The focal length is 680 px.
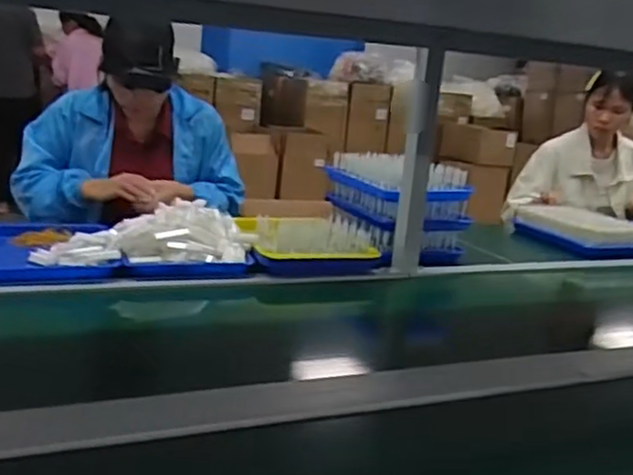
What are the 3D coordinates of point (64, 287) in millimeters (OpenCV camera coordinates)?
(-424, 84, 1130)

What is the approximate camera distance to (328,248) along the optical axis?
51.32 inches

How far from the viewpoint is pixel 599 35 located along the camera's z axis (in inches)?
72.62

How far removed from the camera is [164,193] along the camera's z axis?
56.41 inches

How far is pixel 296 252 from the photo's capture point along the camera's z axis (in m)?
1.283

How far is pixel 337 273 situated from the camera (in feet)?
4.312

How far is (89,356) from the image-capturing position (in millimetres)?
1811

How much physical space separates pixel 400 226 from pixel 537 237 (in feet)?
2.085

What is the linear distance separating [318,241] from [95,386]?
87.9 cm

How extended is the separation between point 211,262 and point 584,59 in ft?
4.178

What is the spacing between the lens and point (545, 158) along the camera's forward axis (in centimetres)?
201.7

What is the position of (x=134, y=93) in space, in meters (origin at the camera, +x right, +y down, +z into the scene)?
(-0.385, -0.305, 1.426)

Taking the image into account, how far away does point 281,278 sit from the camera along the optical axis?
1.263 metres

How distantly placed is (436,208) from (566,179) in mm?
888

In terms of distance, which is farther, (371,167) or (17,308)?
(371,167)

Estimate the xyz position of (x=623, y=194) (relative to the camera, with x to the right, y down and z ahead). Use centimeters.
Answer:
(92.6, -13.1, 205.3)

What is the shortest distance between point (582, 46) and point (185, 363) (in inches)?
54.35

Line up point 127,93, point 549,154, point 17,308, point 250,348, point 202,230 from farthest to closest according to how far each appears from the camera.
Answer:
point 549,154
point 250,348
point 127,93
point 202,230
point 17,308

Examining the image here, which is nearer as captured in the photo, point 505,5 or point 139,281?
point 139,281

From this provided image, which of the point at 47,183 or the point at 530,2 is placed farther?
the point at 530,2

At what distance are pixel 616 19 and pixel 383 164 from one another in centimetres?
78.8

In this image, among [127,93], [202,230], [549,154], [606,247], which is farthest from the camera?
[549,154]

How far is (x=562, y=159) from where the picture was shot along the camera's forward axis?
2.119 metres
